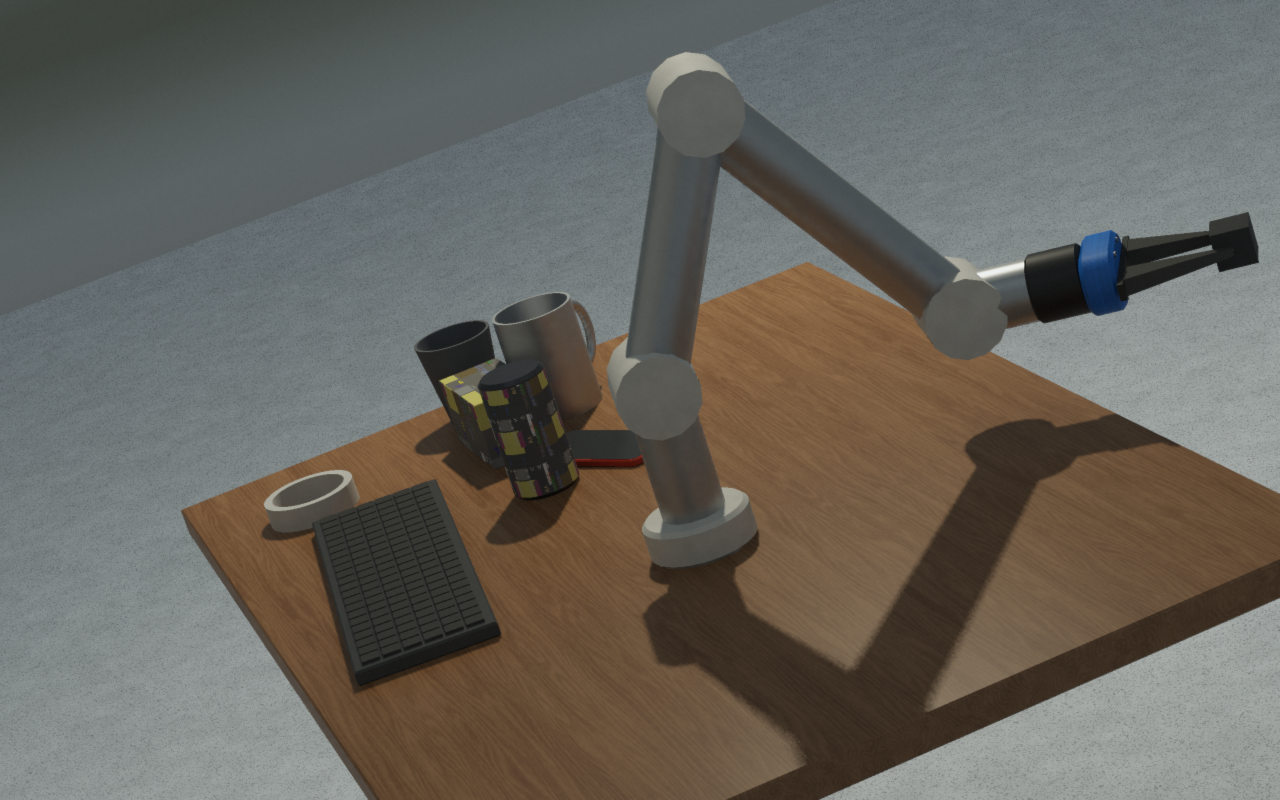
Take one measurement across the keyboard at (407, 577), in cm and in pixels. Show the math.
Actual span ≈ 12.8 cm
Opposite edges: (335, 604), (468, 556)
Span in the image = √((468 − 335)² + (604 − 556)²) = 141 px
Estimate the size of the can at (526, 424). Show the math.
Actual span ≈ 13.3 cm
Opposite edges: (506, 364), (550, 496)
Span in the image = √((550 − 506)² + (496 − 364)²) = 139 px
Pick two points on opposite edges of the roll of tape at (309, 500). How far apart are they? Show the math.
Actual span ≈ 9.1 cm
Opposite edges: (269, 517), (354, 483)
Span in the image = √((354 − 269)² + (517 − 483)²) = 92 px
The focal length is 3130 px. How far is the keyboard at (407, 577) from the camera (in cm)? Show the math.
Distance from the camera = focal length × actual span / span in the image = 3130 × 12.8 / 141 = 284.1 cm
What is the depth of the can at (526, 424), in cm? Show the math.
Distance from the camera = focal length × actual span / span in the image = 3130 × 13.3 / 139 = 299.5 cm
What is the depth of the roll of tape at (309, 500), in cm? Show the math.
Distance from the camera = focal length × actual span / span in the image = 3130 × 9.1 / 92 = 309.6 cm
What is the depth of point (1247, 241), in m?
2.698
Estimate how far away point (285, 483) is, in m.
3.276
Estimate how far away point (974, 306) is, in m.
2.752
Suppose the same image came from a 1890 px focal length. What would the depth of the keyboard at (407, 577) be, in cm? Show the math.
Distance from the camera = focal length × actual span / span in the image = 1890 × 12.8 / 141 = 171.6 cm
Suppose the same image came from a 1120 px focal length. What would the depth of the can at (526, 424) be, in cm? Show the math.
Distance from the camera = focal length × actual span / span in the image = 1120 × 13.3 / 139 = 107.2 cm
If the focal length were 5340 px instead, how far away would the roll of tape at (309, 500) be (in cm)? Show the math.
Distance from the camera = focal length × actual span / span in the image = 5340 × 9.1 / 92 = 528.2 cm
